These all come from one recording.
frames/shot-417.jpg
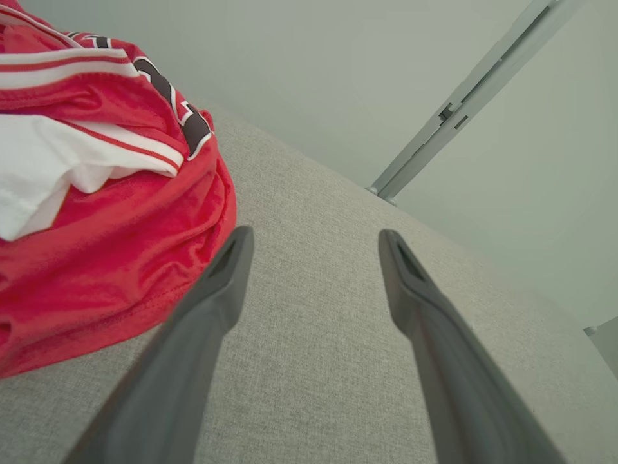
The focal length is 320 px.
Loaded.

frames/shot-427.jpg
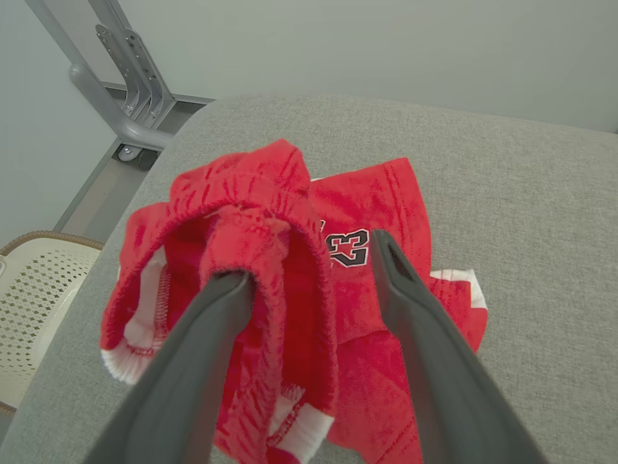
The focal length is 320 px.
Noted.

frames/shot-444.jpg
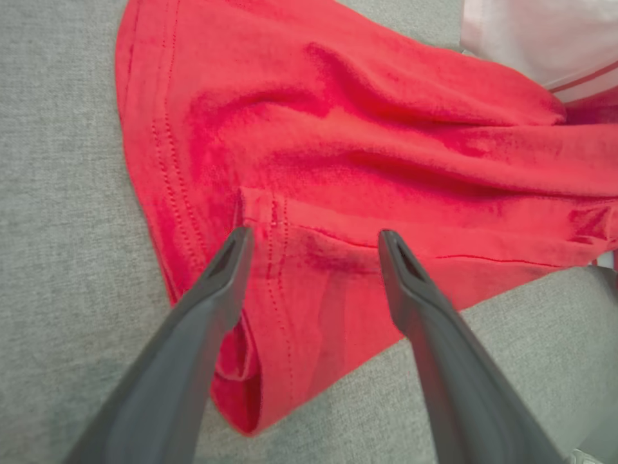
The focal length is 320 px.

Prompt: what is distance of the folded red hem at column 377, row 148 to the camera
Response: ~5.8 in

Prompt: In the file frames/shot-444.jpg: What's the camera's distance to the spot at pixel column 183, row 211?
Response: ~4.7 in

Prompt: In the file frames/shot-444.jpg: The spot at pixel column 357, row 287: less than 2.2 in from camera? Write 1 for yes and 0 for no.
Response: 0

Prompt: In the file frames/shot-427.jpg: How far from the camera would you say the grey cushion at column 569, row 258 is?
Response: ~7.5 in

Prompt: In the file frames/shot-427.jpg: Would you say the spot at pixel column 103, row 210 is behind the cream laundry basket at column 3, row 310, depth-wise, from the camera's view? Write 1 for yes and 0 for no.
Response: 1

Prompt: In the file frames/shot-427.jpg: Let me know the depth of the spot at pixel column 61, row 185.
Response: ~23.7 in

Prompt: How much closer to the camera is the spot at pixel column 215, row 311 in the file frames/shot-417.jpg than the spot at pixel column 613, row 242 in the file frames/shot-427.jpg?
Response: 4.6 in

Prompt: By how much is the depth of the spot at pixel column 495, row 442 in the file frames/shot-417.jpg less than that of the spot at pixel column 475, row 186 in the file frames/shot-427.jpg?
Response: 6.6 in

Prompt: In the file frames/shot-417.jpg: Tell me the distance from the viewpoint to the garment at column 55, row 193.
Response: ~5.3 in

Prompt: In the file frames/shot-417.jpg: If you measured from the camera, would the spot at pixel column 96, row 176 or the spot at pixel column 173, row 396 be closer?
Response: The spot at pixel column 173, row 396

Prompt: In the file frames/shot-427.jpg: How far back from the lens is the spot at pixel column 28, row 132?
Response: ~19.9 in

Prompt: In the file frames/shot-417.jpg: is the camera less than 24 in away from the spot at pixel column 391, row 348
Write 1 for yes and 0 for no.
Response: 1

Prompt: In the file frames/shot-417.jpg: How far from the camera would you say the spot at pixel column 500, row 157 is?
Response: ~27.8 in

